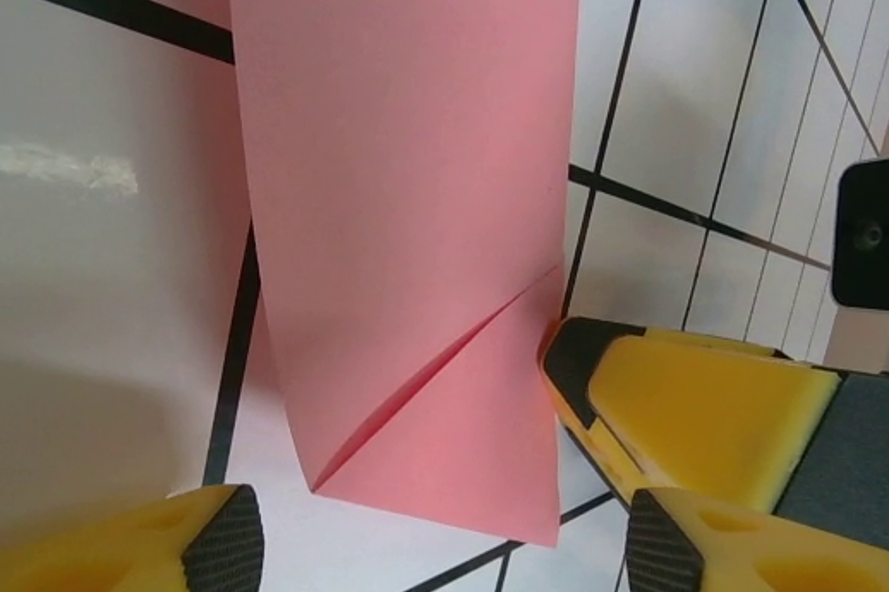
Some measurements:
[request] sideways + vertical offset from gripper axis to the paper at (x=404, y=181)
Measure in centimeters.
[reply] left: 0.7 / up: 3.5
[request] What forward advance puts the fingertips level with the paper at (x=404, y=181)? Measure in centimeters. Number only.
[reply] 3.8
